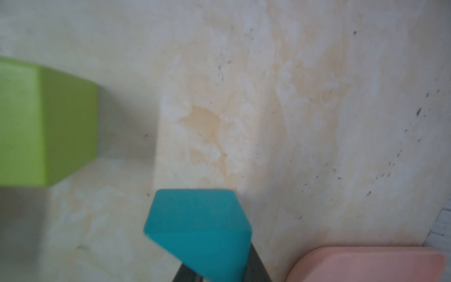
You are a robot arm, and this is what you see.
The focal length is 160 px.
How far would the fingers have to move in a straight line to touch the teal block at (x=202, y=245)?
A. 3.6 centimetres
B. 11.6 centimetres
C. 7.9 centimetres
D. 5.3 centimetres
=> A
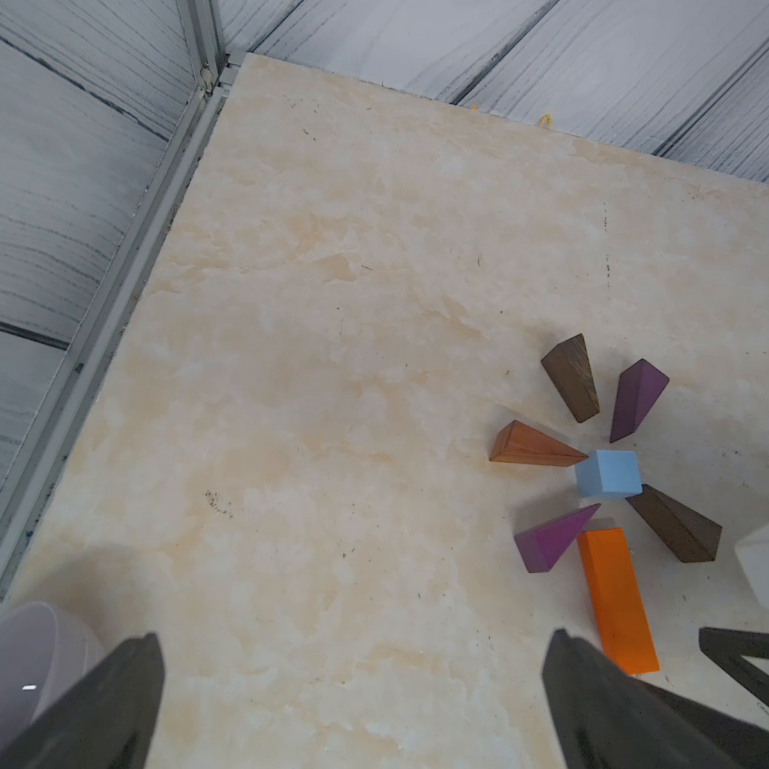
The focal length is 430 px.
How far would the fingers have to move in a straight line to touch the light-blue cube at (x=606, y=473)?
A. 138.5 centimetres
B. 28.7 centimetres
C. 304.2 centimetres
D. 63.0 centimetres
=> B
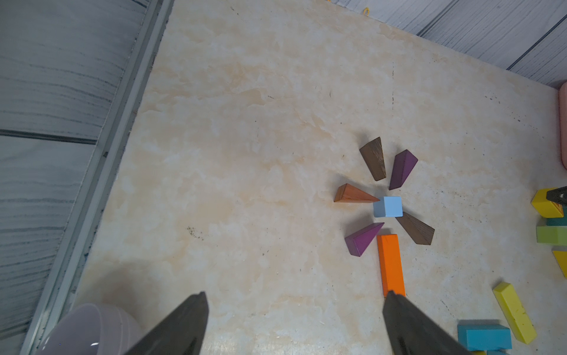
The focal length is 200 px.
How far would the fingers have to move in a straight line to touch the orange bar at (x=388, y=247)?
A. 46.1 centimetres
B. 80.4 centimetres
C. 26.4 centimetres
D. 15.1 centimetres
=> C
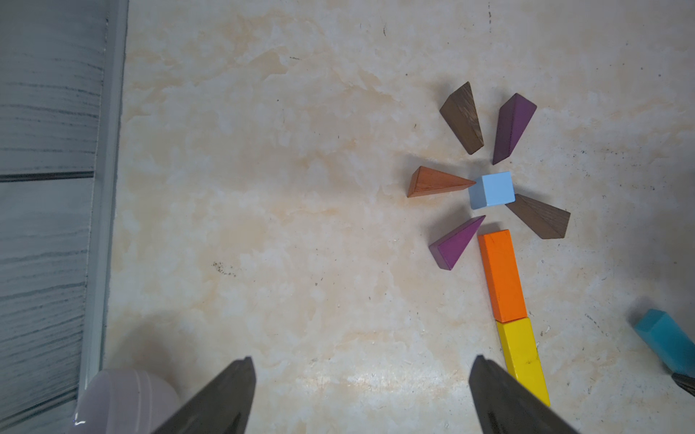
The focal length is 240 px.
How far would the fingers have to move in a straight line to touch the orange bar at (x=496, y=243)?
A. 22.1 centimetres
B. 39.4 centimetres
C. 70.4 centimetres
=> A
